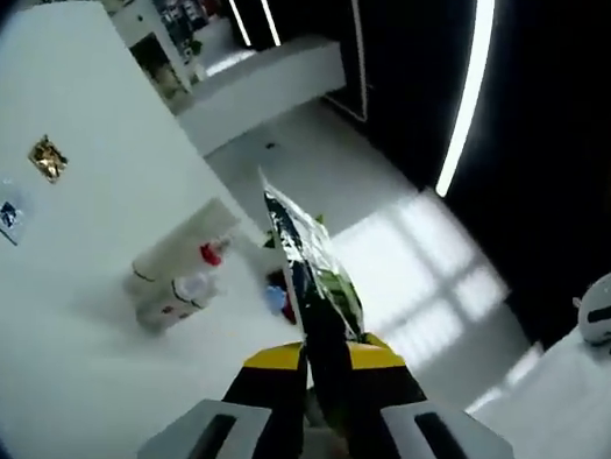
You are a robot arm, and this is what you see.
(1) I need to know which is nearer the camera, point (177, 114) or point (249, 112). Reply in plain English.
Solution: The closer one is point (177, 114).
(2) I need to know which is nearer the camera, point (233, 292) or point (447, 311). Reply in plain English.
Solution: The closer one is point (233, 292).
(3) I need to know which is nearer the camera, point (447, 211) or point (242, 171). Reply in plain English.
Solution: The closer one is point (447, 211).
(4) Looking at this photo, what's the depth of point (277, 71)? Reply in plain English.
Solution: Roughly 2.38 metres.
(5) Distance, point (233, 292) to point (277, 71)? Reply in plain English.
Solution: About 2.62 metres, straight-line.
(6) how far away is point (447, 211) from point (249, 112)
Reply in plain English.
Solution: 2.63 metres
